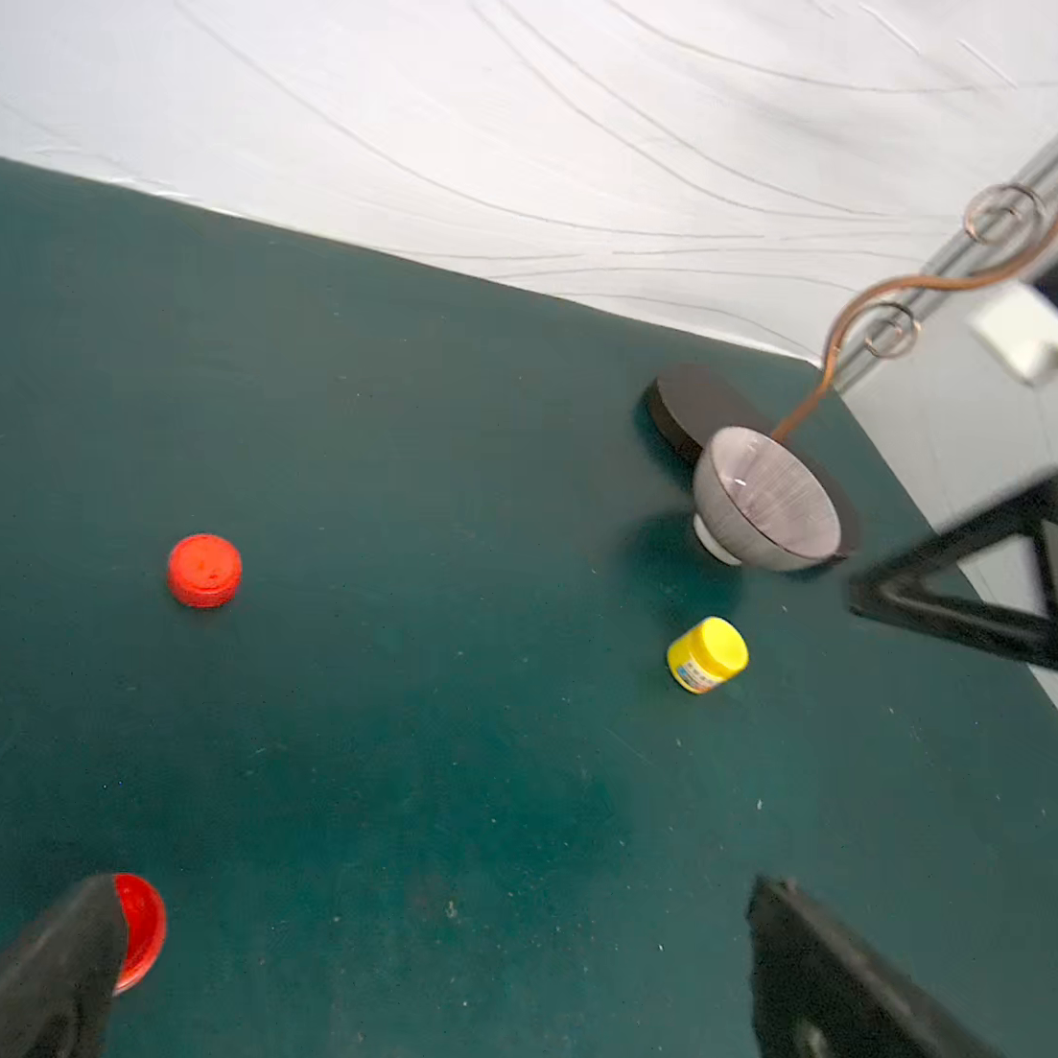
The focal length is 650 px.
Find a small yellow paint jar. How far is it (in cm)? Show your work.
Position in the image: (709, 653)
Edge pixels: (675, 679), (739, 633)
Apparent size = √((739 - 675)² + (679 - 633)²) = 79 px
True size ≈ 4.6 cm
Distance from the camera = focal length × true size / apparent size = 650 × 4.6 / 79 = 37.8 cm
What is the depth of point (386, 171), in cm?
49.6
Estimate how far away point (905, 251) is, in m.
0.668
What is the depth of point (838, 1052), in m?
0.076
